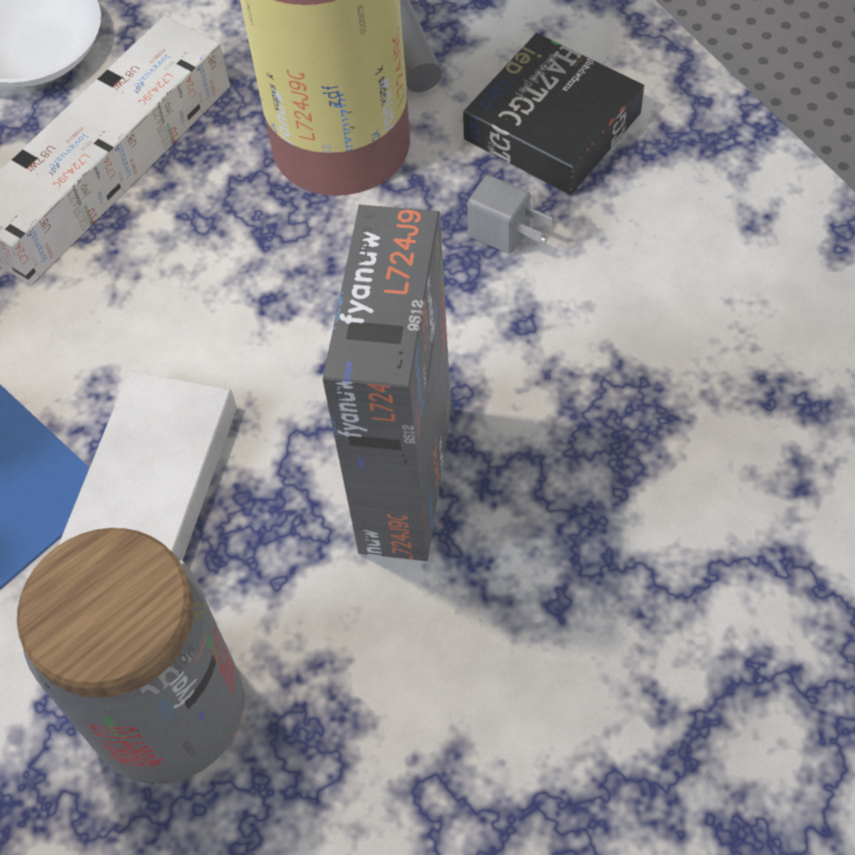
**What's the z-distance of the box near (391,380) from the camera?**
59.0 cm

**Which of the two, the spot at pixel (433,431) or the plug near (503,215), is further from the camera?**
The plug near (503,215)

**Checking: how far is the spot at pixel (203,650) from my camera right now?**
60.8 cm

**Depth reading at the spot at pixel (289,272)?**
83.9 cm

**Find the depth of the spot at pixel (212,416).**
76.6 cm

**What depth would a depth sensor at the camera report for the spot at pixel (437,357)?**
68.5 cm

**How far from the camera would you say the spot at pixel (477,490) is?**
76.0 cm

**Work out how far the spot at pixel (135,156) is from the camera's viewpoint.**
86.6 cm

